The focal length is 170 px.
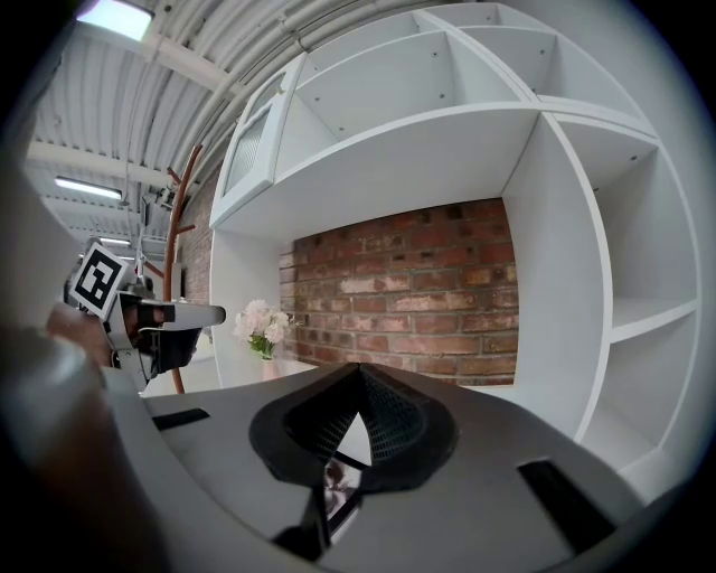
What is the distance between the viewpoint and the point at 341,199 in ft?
1.103

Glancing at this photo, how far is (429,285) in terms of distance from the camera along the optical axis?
43.7 cm

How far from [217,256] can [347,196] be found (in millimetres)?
398

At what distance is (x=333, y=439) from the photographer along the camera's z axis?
72 mm

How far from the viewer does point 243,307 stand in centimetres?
46.0

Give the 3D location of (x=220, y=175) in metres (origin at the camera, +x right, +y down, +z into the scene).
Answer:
(-0.428, -0.328, 0.385)

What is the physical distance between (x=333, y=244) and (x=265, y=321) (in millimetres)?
333

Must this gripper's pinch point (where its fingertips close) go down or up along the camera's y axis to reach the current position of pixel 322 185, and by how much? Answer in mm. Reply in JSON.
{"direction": "up", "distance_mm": 228}

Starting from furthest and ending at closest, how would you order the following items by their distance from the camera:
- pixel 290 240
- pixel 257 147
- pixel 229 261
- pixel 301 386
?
pixel 290 240 > pixel 229 261 > pixel 257 147 > pixel 301 386

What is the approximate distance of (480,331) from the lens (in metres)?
0.373

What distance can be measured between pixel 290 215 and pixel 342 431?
427 millimetres

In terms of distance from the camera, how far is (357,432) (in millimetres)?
305

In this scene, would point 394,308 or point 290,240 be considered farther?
point 290,240

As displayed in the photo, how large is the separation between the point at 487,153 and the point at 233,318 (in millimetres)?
684

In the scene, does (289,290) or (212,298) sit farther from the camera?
(289,290)

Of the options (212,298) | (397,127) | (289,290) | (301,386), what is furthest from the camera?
(289,290)

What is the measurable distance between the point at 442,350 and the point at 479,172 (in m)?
0.419

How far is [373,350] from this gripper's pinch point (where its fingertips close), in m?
0.428

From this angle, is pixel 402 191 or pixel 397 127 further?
pixel 402 191

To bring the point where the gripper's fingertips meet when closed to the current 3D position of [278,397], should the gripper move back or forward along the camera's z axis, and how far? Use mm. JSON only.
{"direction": "back", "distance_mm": 52}

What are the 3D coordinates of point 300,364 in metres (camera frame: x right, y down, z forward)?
(-0.202, 0.282, 0.526)

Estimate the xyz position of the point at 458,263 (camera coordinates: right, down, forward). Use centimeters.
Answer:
(25.6, -4.7, 40.5)

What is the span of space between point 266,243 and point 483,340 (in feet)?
2.417

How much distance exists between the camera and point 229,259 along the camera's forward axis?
43.0cm

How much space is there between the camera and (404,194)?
321mm

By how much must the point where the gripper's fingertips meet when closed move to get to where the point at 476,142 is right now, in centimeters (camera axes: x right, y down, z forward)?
(16.8, -24.6, 6.1)

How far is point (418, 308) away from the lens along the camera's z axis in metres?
0.447
